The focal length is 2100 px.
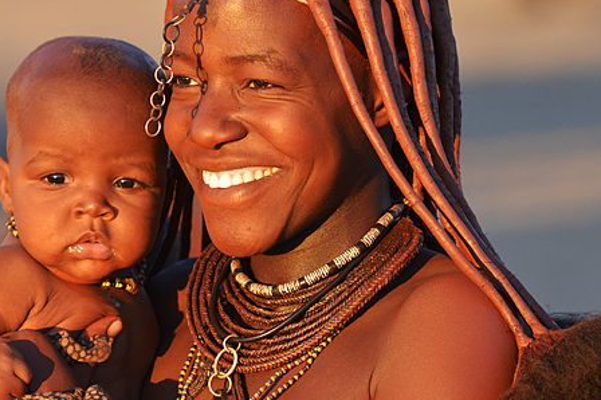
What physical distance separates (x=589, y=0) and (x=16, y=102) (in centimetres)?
4250

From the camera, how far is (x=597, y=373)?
4222mm

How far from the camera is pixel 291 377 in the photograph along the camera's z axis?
16.6 feet

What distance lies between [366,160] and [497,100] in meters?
27.6

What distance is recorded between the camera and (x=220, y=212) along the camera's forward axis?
203 inches

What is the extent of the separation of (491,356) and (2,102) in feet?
93.2

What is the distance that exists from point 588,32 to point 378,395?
123 feet

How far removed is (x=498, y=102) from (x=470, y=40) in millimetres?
9871

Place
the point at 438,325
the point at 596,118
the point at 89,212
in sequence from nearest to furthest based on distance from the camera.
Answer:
1. the point at 438,325
2. the point at 89,212
3. the point at 596,118

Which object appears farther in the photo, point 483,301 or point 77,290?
point 77,290

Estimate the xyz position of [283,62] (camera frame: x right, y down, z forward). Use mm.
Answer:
(-39, -319, 4888)

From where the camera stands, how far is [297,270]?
216 inches

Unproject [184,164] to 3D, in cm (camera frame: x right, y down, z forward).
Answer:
(-30, -9, 536)

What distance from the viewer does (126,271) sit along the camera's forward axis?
598 cm

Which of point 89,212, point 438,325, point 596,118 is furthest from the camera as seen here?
point 596,118

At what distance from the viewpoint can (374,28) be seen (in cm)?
493

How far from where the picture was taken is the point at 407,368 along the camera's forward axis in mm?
4446

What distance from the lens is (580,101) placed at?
32466mm

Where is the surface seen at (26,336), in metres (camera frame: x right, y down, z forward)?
(-0.70, 0.35, 5.32)

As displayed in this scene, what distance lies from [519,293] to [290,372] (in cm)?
77

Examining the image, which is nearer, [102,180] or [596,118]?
[102,180]

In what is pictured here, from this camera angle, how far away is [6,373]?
489 cm
